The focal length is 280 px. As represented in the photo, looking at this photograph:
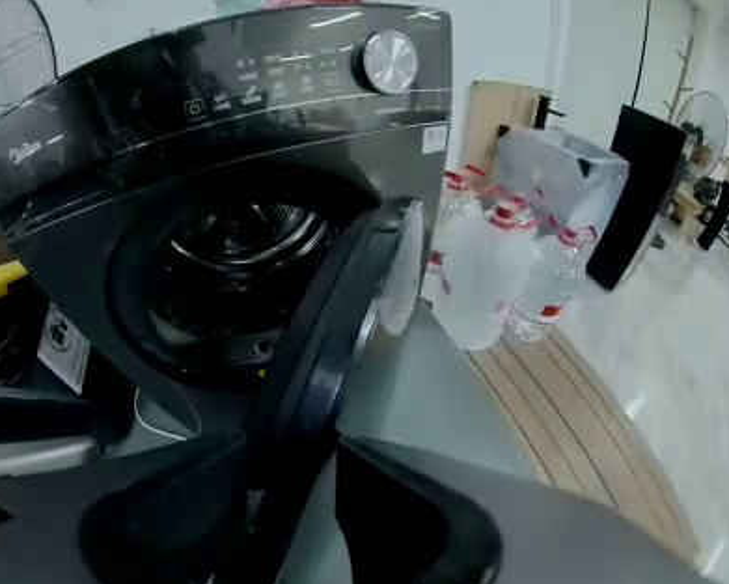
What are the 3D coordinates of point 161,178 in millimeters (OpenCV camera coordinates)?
(-194, -117, 221)

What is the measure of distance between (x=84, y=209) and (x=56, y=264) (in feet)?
0.319

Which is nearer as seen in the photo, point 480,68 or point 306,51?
point 306,51

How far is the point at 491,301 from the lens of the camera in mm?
893

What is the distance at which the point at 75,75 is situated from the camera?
0.415 ft

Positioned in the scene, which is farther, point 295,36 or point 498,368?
point 498,368

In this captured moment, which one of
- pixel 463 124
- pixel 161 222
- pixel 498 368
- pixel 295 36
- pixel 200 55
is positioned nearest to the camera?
pixel 200 55

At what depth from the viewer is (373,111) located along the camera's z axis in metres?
0.278

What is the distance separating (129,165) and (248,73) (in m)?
0.144

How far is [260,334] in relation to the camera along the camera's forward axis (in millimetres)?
518

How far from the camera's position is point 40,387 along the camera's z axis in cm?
33.5

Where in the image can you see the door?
(338,323)

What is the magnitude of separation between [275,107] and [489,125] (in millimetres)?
1357

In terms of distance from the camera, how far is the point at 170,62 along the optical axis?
165 mm

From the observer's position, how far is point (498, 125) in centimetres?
125.8

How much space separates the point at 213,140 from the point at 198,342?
1.212 feet

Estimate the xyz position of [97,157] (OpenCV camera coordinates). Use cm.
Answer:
(-24.4, -13.5, 17.8)

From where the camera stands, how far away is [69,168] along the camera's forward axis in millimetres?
169
